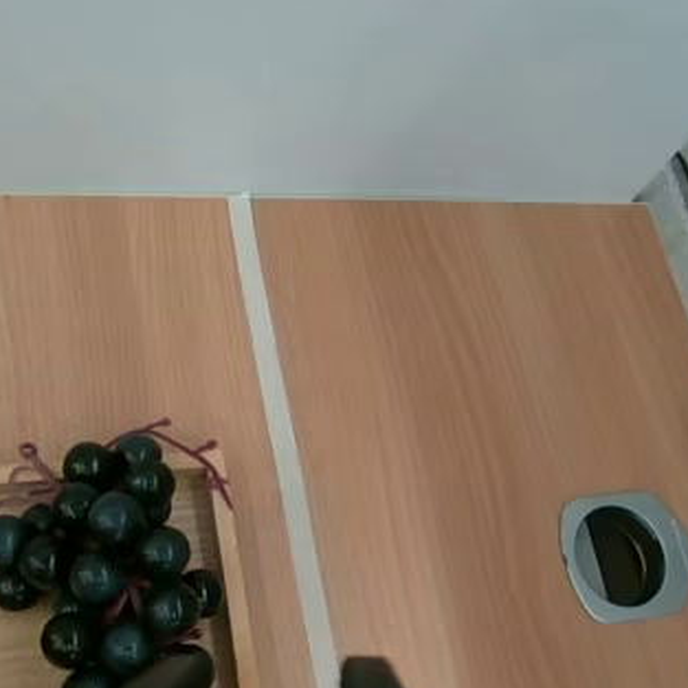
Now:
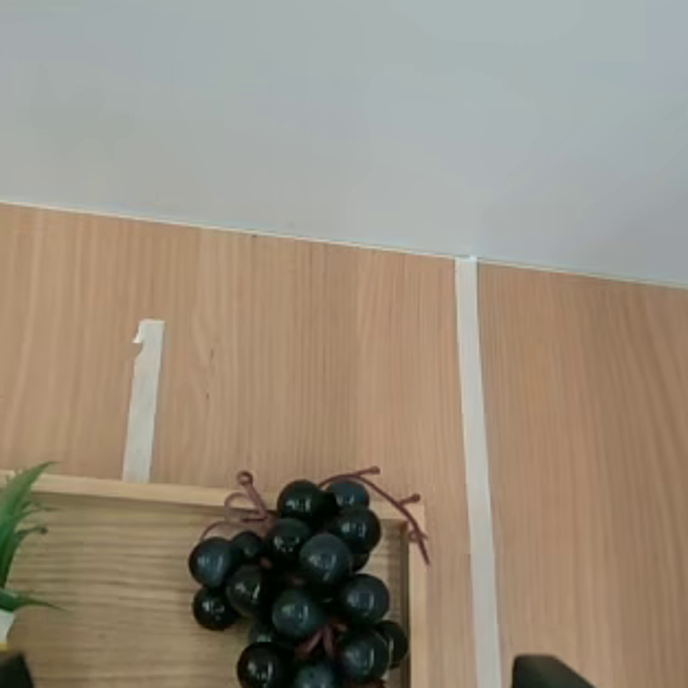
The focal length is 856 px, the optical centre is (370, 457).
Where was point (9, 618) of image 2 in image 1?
out of view
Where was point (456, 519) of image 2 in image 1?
[260, 458]
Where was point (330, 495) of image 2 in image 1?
[119, 454]
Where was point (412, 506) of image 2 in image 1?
[209, 453]
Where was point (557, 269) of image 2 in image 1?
[333, 195]
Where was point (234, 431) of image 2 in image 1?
[13, 404]
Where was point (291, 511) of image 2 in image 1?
[77, 475]
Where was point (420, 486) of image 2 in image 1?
[218, 431]
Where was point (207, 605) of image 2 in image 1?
[5, 586]
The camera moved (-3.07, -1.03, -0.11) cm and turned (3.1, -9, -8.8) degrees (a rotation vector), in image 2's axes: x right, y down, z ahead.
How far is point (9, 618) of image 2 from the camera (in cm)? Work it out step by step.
In image 1: out of view, so can't triangulate
Estimated depth ≈ 31.6 cm
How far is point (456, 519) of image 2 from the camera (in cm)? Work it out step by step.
In image 1: (260, 458)
Lens distortion: small
Without the rotation = (260, 458) rotated by (-3.1, 9, 8.8) degrees = (392, 498)
Shift in x = 392 − 456 = -64 px
Pixels from centre = 392 − 370 = 22 px
Depth = (focal length × move right − pixels from centre × move ahead) / shift = (856 × (-3.07) − 22 × (-0.11)) / (-64) = (-2627.92 − (-2.42)) / (-64) = -2625.5 / (-64) = 41.0 cm
